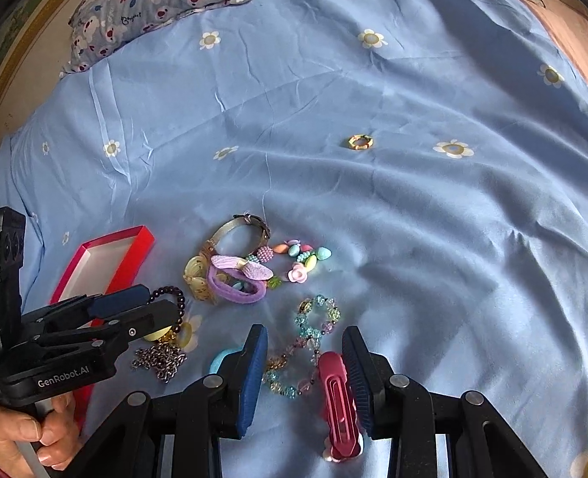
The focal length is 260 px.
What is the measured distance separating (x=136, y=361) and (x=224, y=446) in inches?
4.95

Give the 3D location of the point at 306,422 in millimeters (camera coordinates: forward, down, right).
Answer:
(114, 98, 6)

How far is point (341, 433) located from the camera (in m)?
0.097

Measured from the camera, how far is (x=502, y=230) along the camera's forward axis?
0.148 meters

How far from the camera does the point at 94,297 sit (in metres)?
0.169

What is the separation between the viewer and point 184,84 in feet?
1.473

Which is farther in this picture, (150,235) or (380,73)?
(380,73)

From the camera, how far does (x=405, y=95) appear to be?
0.337m

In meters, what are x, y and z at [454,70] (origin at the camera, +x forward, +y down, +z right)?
(0.307, -0.293, 0.263)

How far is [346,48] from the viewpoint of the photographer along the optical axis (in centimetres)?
36.7

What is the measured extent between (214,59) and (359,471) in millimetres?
625

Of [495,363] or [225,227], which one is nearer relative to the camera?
[495,363]

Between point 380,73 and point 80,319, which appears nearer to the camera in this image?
point 80,319

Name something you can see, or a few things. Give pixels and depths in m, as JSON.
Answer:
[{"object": "red hair clip", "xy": [338, 406], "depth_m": 0.108}, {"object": "blue sheet", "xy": [422, 211], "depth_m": 0.182}]

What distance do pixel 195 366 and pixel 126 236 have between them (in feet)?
0.884

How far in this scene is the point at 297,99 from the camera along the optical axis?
15.63 inches

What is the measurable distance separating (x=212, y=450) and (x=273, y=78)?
50.6 centimetres

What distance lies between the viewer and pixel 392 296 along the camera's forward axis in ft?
0.493
